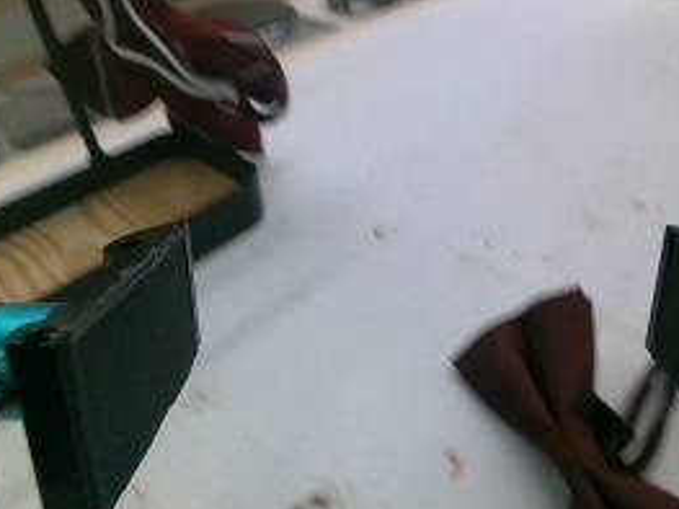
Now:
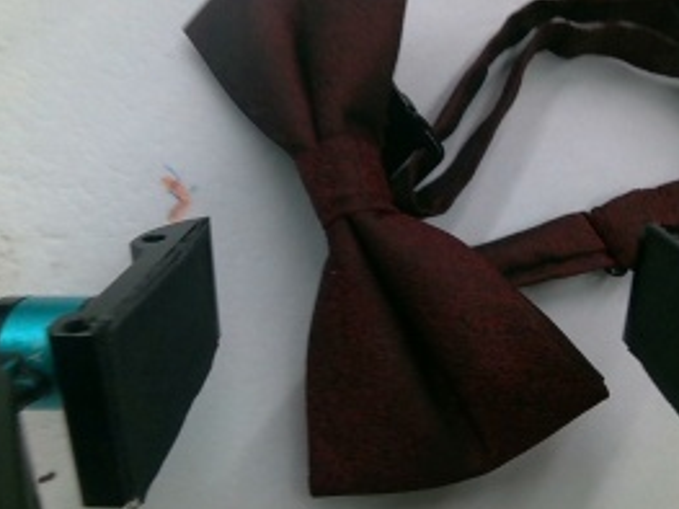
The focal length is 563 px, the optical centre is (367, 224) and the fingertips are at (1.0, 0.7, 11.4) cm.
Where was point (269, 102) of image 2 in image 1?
[517, 402]
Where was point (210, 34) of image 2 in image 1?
[471, 364]
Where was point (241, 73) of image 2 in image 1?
[495, 385]
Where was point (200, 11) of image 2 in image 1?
[463, 351]
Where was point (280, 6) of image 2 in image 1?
[519, 347]
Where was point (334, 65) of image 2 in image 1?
[558, 376]
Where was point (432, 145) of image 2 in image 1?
[623, 429]
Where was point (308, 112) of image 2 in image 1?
[546, 407]
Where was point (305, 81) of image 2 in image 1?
[540, 387]
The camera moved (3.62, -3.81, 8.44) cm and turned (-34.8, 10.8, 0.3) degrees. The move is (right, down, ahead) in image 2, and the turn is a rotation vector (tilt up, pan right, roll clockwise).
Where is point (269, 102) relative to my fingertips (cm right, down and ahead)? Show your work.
Same point in image 1: (517, 402)
Lens distortion: small
Corrected for the turn = (517, 402) rotated by (34.8, -10.8, -0.3) degrees = (404, 48)
Shift in x = 404 - 269 = 135 px
Pixels from centre = 404 - 367 = 37 px
Depth = (focal length * move right - pixels from centre * move ahead) / shift = (563 * 3.62 - 37 * 8.44) / 135 = (2038.06 - 312.28) / 135 = 1725.78 / 135 = 12.8 cm
Right of the camera = (x - centre x) * depth / focal length = (269 - 367) * 12.8 / 563 = -2.2 cm
Down from the camera = (y - centre y) * depth / focal length = (102 - 224) * 12.8 / 563 = -2.8 cm
From the fingertips = (right, down, depth) - fingertips = (-2.2, -2.8, 12.8) - (1.0, 0.7, 11.4) = (-3.2, -3.5, 1.4) cm
Between the fingers? no
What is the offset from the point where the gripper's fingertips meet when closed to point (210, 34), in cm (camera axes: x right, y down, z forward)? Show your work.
Same point in image 1: (471, 364)
Lens distortion: small
Corrected for the turn = (471, 364) rotated by (34.8, -10.8, -0.3) degrees = (362, 9)
Shift in x = 362 - 210 = 152 px
Pixels from centre = 362 - 367 = -5 px
Depth = (focal length * move right - pixels from centre * move ahead) / shift = (563 * 3.62 - (-5) * 8.44) / 152 = (2038.06 - (-42.2)) / 152 = 2080.26 / 152 = 13.7 cm
Right of the camera = (x - centre x) * depth / focal length = (210 - 367) * 13.7 / 563 = -3.8 cm
Down from the camera = (y - centre y) * depth / focal length = (34 - 224) * 13.7 / 563 = -4.6 cm
From the fingertips = (right, down, depth) - fingertips = (-3.8, -4.6, 13.7) - (1.0, 0.7, 11.4) = (-4.8, -5.3, 2.3) cm
Between the fingers? no
